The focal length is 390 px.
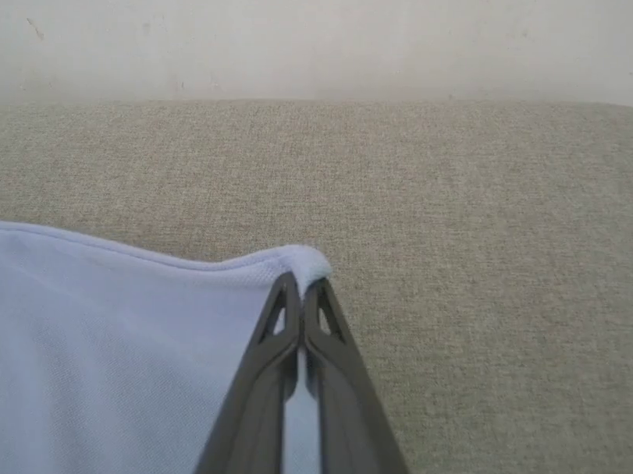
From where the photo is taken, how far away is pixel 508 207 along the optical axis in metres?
0.22

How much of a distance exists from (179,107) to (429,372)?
23.5cm

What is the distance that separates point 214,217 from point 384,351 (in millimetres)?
114

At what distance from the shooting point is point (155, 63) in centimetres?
36.9

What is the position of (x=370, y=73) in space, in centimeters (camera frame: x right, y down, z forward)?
(5.2, -16.0, 37.7)

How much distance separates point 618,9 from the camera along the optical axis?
314 mm

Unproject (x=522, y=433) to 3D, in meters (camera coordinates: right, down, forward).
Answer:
(0.084, 0.080, 0.158)

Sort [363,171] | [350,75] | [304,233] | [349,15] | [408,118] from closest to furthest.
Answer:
1. [304,233]
2. [363,171]
3. [408,118]
4. [349,15]
5. [350,75]

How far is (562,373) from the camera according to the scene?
0.562 ft

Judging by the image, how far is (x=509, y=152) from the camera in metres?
0.25

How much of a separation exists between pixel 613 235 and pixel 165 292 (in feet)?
0.78

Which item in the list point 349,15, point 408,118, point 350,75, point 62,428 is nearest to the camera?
point 62,428

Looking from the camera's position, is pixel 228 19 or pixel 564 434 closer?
pixel 564 434

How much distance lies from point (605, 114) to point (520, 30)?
4.34 inches

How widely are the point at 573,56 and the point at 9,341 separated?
471 mm

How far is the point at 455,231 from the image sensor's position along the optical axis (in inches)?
8.26

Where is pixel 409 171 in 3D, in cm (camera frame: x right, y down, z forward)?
(5.6, -3.9, 23.5)

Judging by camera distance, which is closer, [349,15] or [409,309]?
[409,309]

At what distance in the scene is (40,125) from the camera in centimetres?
26.1

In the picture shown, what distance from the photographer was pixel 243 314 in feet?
0.55

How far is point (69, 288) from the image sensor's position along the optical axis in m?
0.18

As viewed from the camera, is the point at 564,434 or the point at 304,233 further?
the point at 304,233

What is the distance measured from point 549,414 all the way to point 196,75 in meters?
0.39
